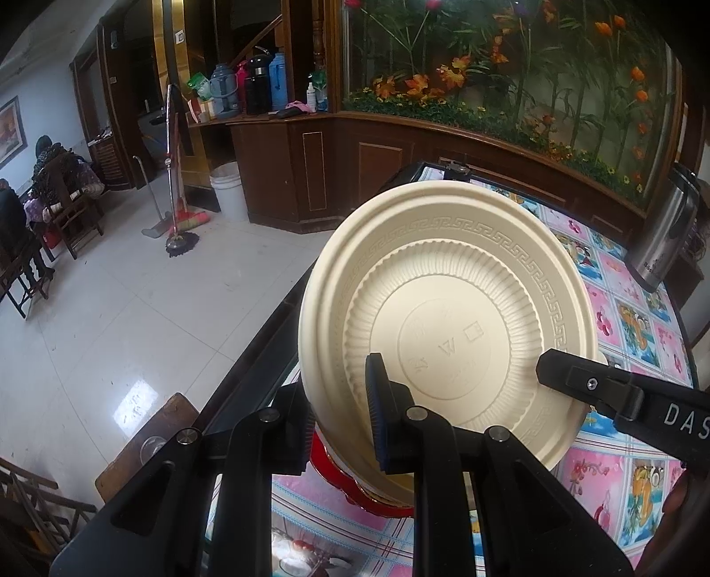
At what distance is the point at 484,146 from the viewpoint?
98.2 centimetres

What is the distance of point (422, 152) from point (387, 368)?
1.28m

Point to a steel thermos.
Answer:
(666, 235)

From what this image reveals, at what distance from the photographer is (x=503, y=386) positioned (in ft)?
0.42

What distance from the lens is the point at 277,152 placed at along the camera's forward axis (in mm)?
1299

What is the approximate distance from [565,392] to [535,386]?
2.7cm

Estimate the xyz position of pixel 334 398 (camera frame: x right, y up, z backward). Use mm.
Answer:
(-2, -37, -90)

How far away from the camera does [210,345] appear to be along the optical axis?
1137mm

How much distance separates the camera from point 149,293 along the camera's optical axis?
4.446 ft

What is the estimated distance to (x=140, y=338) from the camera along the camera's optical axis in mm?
1143

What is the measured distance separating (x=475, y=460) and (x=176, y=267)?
1.80 metres

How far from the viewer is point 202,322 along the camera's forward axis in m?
1.22

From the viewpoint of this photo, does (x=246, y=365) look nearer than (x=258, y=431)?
No

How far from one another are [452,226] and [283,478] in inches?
8.71

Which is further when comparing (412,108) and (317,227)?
(317,227)

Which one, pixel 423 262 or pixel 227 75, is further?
pixel 227 75

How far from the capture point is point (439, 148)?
3.592ft

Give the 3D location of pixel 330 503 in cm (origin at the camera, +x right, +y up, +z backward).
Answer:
(-0.8, -16.9, -16.9)
